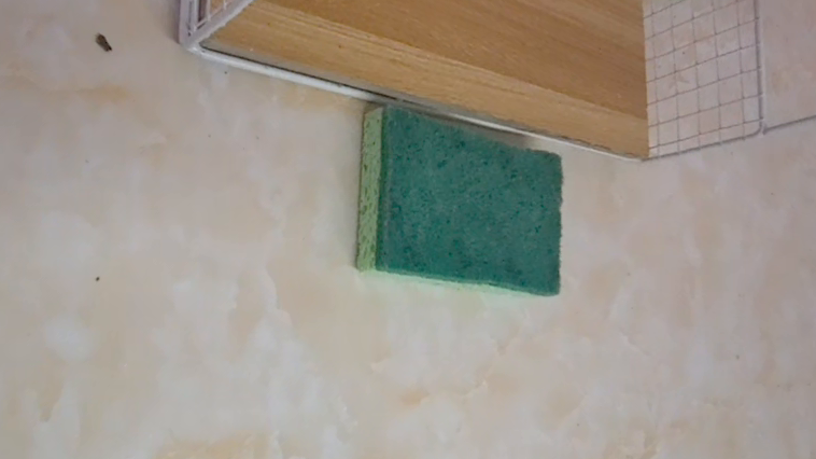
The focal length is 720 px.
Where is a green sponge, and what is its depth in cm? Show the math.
Location: (456, 194)
Opposite edges: (451, 282), (472, 130)
Span in the image = sqrt((472 - 451)^2 + (282 - 130)^2) = 153 px
Actual span: about 6.9 cm
Depth = focal length * actual span / span in the image = 720 * 6.9 / 153 = 32.5 cm
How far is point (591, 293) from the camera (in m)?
0.413
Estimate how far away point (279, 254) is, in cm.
30.3
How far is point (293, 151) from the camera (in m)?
0.313
